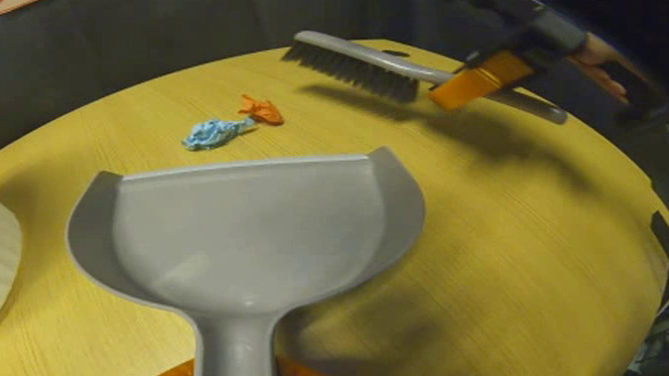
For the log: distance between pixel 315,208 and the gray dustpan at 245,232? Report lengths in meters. 0.052 m
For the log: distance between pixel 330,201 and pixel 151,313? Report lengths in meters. 0.148 m
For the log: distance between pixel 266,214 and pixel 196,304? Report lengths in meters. 0.083 m
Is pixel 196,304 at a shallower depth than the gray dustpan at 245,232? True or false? true
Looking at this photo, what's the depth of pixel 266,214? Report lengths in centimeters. 20.8 cm
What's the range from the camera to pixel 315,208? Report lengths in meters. 0.217 m
